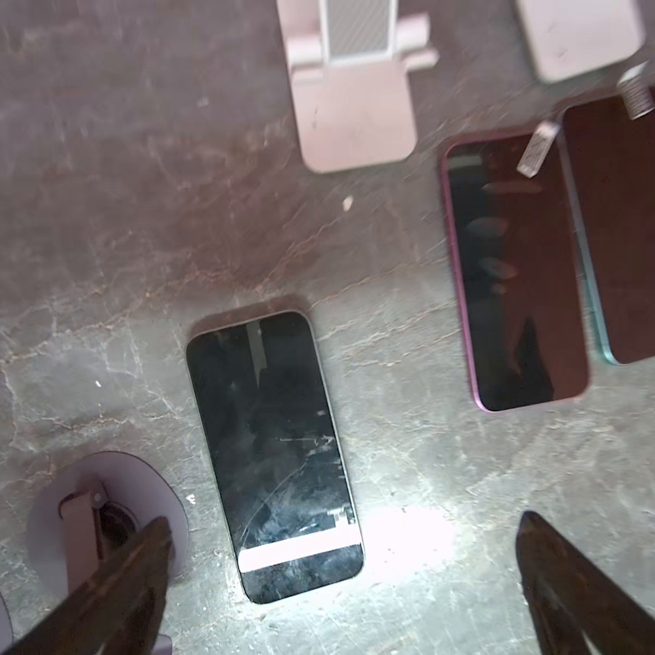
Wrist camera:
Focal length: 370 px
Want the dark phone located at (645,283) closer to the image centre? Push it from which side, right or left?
right
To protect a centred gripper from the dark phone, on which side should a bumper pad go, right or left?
right
